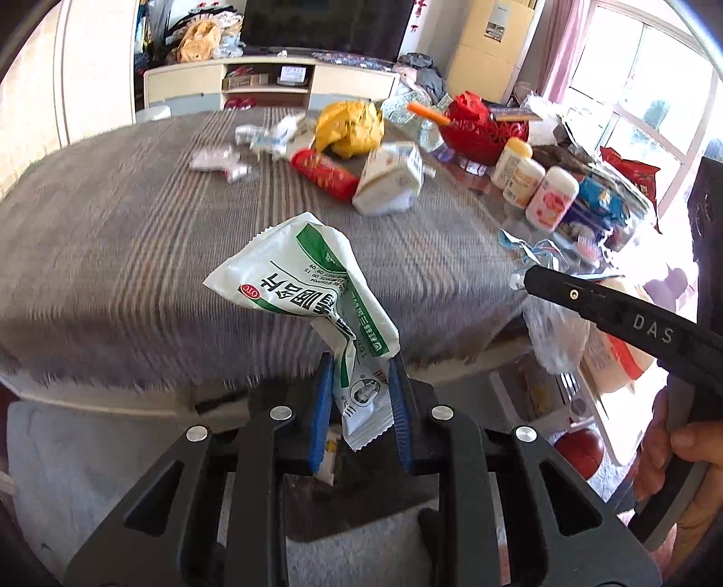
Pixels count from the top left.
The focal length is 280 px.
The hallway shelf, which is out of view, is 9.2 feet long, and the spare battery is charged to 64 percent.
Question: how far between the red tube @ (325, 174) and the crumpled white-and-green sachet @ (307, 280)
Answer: About 7.6 inches.

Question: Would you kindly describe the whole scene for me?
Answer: A gripper with dark jaws holds up a printed packet in front of a table covered with a striped grey-brown cloth. Crumpled wrappers, a carton and a red tube lie on the table, with bottles and other clutter to the right. A television on a light-coloured stand is in the background, and a bright window is on the right.

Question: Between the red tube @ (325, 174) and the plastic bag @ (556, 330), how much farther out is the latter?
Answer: About 3.4 inches.

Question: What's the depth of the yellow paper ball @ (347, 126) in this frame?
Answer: About 12.2 inches.

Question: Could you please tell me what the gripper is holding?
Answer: A white and green plastic packet

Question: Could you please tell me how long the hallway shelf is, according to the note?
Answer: 9.2 feet

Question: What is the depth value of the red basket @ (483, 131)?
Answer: About 16.9 inches.

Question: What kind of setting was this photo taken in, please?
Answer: A cluttered living room

